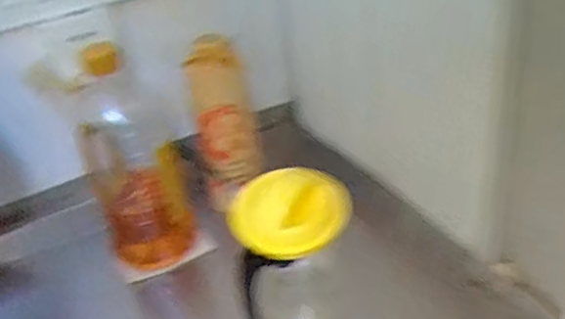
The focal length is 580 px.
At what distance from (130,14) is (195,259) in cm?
31.2

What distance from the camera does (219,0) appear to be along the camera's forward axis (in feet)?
2.45

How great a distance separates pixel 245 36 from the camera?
0.80 meters

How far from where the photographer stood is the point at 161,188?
2.287 feet

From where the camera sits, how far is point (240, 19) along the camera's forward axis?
782 millimetres

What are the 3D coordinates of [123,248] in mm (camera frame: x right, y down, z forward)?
(-198, 110, 720)

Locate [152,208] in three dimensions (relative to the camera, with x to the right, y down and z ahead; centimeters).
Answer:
(-15.8, 6.0, 70.5)

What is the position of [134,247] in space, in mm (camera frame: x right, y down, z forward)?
(-183, 108, 714)

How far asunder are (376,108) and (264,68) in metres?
0.21

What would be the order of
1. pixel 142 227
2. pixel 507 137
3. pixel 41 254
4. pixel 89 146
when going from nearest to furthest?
pixel 507 137
pixel 89 146
pixel 142 227
pixel 41 254

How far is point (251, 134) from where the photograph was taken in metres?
0.75

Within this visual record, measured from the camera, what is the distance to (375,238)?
0.70 m

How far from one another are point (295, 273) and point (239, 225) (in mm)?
111

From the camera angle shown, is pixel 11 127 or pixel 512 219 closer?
pixel 512 219

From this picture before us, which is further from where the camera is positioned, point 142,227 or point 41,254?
point 41,254

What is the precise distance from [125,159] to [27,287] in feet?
0.87

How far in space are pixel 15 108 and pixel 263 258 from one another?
46.2cm

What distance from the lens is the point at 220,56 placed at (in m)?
0.73

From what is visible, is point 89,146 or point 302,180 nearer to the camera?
point 302,180

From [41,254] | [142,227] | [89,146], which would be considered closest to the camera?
[89,146]

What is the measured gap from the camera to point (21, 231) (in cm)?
75.8

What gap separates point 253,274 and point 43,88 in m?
0.34

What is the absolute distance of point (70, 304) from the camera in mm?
888
